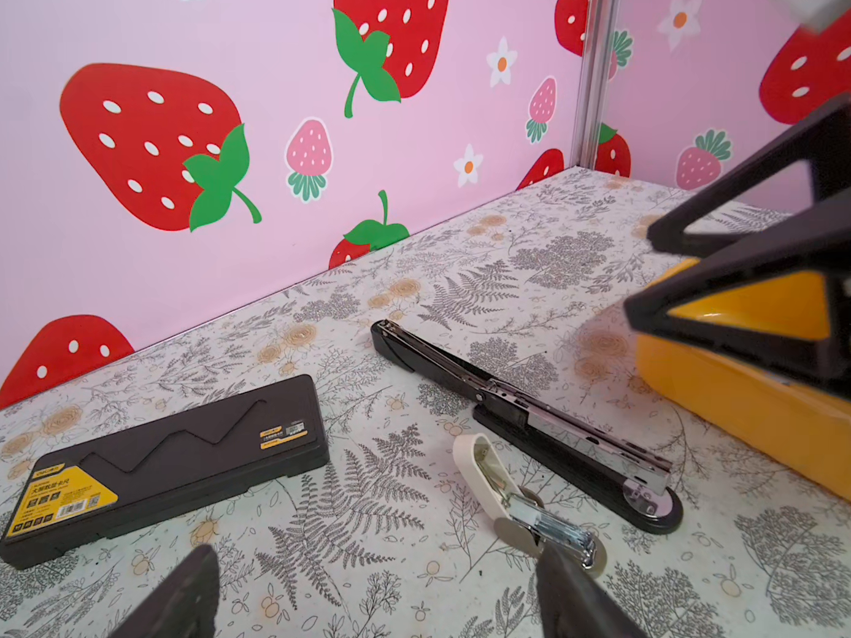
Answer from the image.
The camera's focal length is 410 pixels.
The black case at (182, 461) within 20 cm of the fingers' ends? Return a boolean.
Answer:
False
Fingertips to the long black stapler at (624, 474), what's the distance? Use centimeters. Reply in plain English.
Answer:
24.6 cm, roughly.
